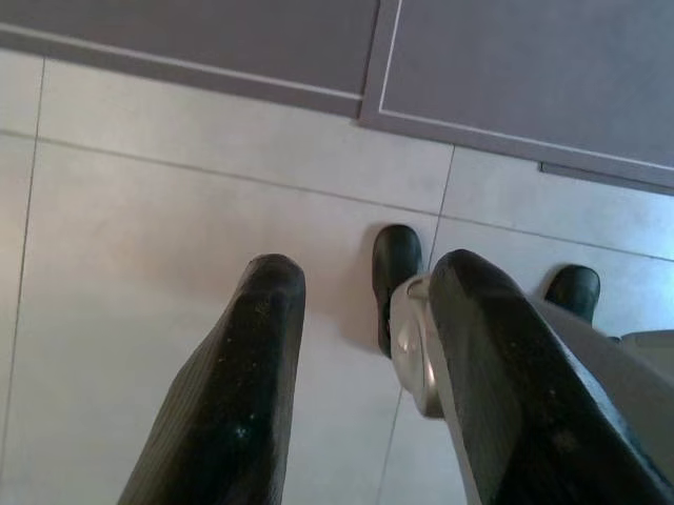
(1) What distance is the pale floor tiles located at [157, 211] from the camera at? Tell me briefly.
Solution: About 60.0 centimetres.
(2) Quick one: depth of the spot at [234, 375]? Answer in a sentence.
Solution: It's about 5.9 centimetres away.
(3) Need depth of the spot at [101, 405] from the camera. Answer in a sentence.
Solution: It's 63.9 centimetres away.
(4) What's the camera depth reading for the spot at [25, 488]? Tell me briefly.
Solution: Roughly 65.4 centimetres from the viewpoint.
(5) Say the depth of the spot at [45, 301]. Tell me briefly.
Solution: Roughly 61.7 centimetres.
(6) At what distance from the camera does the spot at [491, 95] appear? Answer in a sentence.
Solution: The camera is 58.1 centimetres from the spot at [491, 95].
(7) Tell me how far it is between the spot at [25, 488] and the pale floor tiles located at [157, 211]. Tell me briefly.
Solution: Roughly 47.5 centimetres.
